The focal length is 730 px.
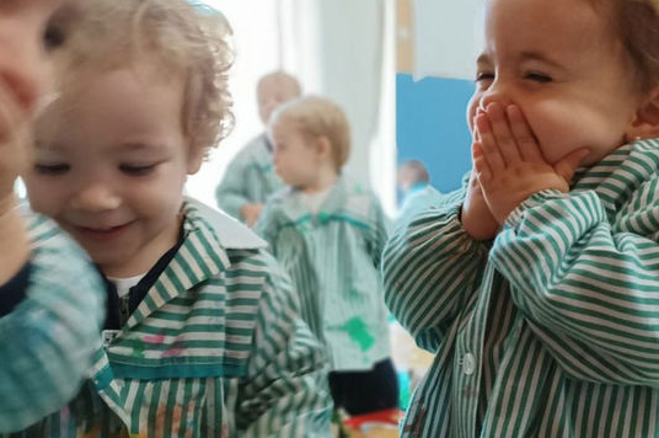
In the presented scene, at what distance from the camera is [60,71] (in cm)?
39

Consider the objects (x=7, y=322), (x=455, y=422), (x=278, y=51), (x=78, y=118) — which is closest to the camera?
(x=7, y=322)

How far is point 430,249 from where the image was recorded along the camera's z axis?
0.68 m

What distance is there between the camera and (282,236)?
1847mm

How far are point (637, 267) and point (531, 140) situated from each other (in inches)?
5.9

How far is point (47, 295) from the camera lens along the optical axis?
0.38 m

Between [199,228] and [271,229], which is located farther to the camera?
[271,229]

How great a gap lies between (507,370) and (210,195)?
203cm

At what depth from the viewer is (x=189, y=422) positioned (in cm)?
58

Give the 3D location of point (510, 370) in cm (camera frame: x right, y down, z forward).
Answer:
(15, 12, 59)

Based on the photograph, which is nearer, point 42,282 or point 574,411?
point 42,282

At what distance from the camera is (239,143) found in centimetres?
271

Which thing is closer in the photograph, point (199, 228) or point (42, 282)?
point (42, 282)

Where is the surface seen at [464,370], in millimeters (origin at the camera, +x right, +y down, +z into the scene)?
(117, 132, 630)

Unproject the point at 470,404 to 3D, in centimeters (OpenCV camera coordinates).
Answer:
(12, 16, 62)

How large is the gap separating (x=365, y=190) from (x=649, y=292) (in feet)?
4.64

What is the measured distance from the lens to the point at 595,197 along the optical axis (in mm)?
584

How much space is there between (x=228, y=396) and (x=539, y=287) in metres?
0.26

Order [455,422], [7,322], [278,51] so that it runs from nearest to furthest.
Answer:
[7,322]
[455,422]
[278,51]

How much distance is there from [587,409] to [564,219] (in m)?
0.16

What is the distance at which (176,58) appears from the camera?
0.60m

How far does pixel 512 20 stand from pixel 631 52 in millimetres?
106

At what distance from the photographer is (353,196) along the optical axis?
1.88m
